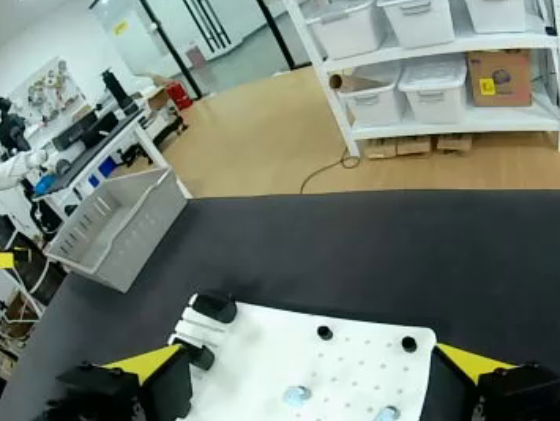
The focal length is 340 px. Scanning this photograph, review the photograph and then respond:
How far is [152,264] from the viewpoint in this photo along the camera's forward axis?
1.756 ft

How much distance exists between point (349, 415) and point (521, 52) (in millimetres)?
1603

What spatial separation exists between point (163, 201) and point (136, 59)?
4.876 meters

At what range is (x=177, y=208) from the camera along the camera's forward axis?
61.1cm

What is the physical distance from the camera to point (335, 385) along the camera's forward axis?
25.1 cm

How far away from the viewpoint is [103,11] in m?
3.841

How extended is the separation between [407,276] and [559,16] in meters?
1.359

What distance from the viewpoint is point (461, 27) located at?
1.176m

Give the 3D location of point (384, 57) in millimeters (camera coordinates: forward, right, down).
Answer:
(1341, 447, -699)

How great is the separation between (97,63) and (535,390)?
5470 mm

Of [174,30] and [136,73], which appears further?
[136,73]

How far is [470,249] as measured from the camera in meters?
0.285

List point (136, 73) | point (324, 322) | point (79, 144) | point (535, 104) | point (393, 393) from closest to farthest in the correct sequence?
point (393, 393), point (324, 322), point (535, 104), point (79, 144), point (136, 73)

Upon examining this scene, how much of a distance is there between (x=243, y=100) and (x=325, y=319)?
11.797 feet

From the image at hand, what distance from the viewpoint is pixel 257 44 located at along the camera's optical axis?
3.700 meters

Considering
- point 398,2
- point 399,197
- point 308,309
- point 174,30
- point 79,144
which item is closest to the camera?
point 308,309

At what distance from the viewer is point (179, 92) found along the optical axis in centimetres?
444.4

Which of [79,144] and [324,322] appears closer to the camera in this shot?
[324,322]

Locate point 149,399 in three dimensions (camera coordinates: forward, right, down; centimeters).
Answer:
(7.3, -3.6, 4.9)

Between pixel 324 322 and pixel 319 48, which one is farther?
pixel 319 48

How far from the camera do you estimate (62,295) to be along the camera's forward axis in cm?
64.5

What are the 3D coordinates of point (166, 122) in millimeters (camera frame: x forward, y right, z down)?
(3945, -1442, -1116)

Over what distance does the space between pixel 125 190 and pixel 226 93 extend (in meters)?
3.768
